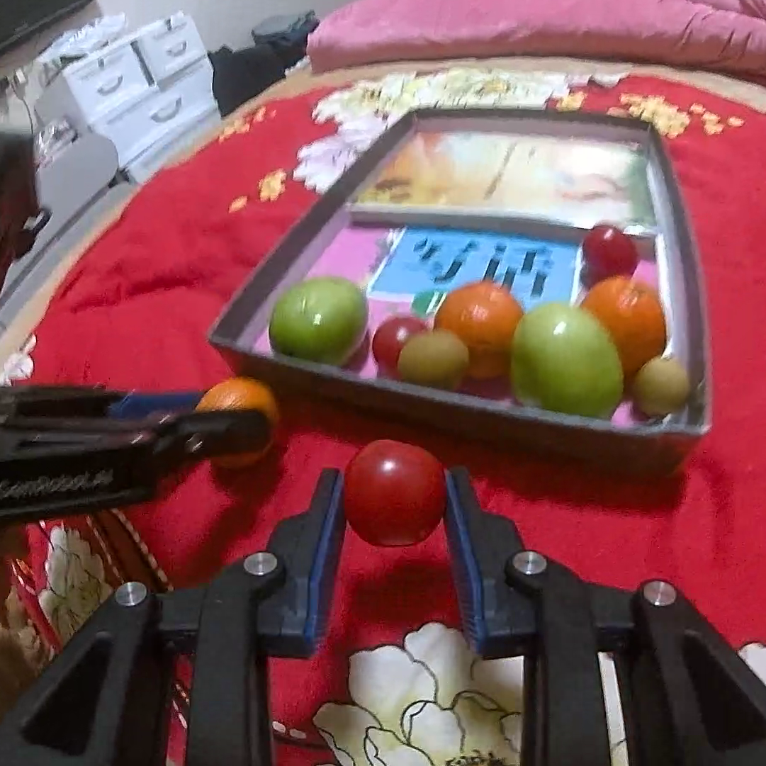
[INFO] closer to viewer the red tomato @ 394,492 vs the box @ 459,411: red tomato
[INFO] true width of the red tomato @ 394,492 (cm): 3
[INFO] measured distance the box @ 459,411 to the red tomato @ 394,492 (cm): 6
